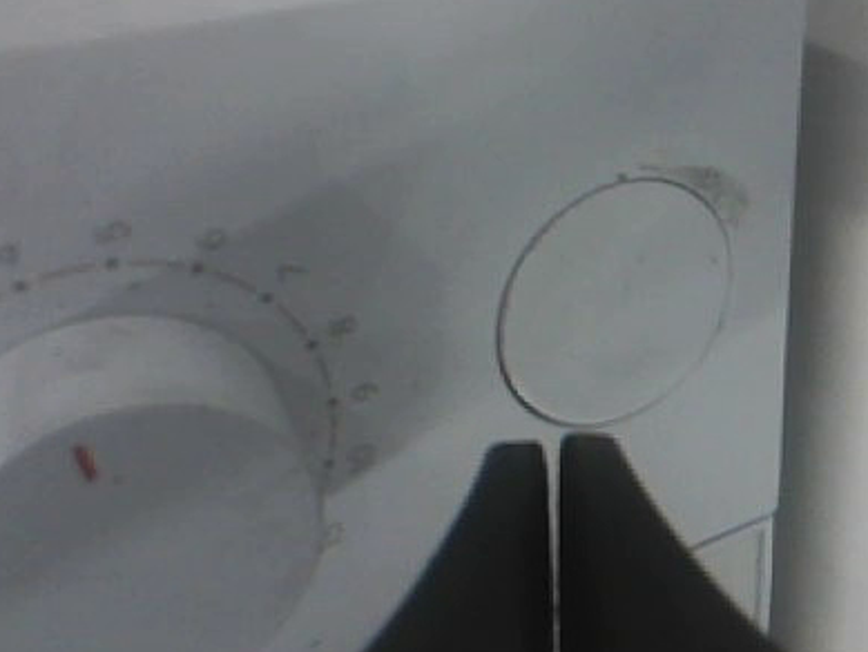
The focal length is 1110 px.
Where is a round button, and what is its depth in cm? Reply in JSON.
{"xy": [614, 302], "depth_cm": 14.3}
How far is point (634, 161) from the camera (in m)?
0.136
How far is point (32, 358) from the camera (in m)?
0.107
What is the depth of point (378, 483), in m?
0.135
